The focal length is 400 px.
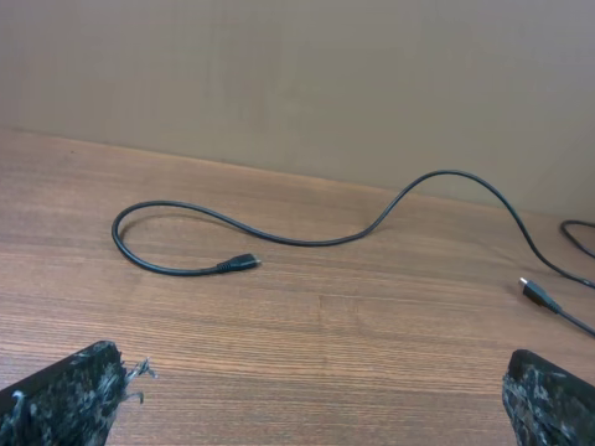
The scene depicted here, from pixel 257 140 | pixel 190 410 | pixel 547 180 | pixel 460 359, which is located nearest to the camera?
pixel 190 410

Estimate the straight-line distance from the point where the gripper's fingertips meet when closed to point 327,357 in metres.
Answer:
0.241

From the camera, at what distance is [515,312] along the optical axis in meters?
0.419

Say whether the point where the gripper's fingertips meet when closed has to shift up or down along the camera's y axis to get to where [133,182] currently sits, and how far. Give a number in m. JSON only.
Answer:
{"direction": "up", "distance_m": 0.084}

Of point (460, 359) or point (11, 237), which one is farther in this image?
point (11, 237)

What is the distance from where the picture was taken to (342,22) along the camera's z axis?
522mm

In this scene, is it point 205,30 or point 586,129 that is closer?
point 205,30

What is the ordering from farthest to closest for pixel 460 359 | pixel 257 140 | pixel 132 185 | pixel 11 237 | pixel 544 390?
1. pixel 257 140
2. pixel 132 185
3. pixel 11 237
4. pixel 460 359
5. pixel 544 390

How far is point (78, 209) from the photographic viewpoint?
437 mm

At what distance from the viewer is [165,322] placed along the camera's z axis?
1.066 feet

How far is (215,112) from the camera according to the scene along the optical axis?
58.0 centimetres

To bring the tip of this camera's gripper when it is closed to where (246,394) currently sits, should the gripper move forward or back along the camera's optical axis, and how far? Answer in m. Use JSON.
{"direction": "forward", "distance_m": 0.186}

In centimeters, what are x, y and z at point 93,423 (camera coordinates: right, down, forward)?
(-4.3, 4.2, 8.6)

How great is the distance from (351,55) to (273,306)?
366mm

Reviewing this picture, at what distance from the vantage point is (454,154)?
0.624m

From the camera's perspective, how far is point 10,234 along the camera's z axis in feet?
1.253

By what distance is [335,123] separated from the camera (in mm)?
593

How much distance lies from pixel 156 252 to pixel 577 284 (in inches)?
20.02

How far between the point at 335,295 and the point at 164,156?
34.6cm

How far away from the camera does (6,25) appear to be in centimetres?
51.5

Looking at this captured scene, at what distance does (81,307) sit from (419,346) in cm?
28.3

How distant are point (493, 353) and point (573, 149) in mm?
446

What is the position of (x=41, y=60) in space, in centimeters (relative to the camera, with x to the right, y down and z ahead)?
(-33.2, -21.2, 53.7)

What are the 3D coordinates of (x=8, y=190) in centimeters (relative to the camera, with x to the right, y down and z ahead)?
(-31.0, -3.5, 44.4)

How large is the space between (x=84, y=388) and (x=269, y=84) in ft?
1.740

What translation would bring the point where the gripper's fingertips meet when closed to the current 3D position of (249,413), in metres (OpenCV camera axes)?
(-0.036, 0.093, 0.175)

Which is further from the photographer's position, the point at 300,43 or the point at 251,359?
the point at 300,43
